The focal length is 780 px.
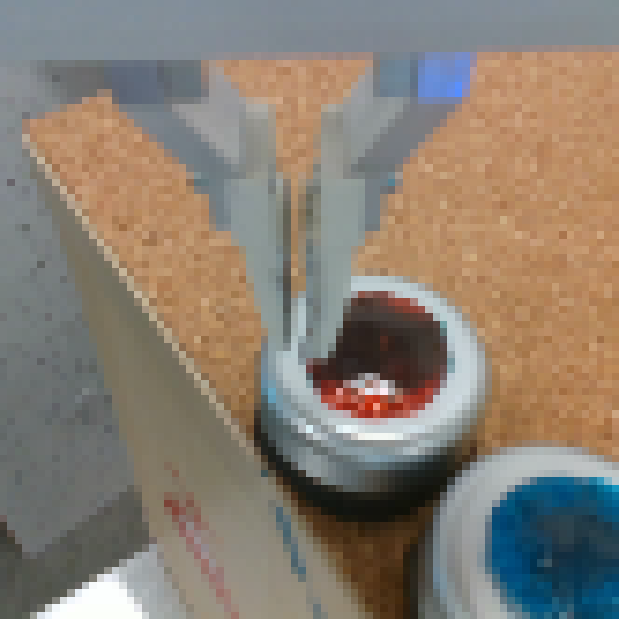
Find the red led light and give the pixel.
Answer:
[384,369]

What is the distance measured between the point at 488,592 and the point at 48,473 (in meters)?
1.376

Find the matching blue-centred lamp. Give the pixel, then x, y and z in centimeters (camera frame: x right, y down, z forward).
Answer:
(563, 525), at (5.9, 5.1, 18.5)

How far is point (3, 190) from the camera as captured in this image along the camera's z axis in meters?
1.056

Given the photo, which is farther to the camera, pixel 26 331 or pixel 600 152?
pixel 26 331

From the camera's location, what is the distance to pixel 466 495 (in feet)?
0.643

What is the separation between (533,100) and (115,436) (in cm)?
127.9

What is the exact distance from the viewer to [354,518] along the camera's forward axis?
22.6 cm

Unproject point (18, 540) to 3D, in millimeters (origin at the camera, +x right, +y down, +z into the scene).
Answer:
(-545, 435, 1497)

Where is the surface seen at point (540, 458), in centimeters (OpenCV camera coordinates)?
(6.0, 3.9, 20.4)

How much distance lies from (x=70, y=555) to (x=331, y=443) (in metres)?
1.456

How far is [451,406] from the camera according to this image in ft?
0.698

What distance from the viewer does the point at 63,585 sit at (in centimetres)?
148.4

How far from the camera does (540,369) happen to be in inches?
10.44

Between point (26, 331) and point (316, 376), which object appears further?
point (26, 331)

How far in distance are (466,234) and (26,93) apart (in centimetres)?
82.0

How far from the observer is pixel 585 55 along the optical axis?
37.9 centimetres

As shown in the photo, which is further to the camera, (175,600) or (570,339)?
(175,600)

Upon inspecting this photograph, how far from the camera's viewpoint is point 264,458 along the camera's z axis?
0.789ft
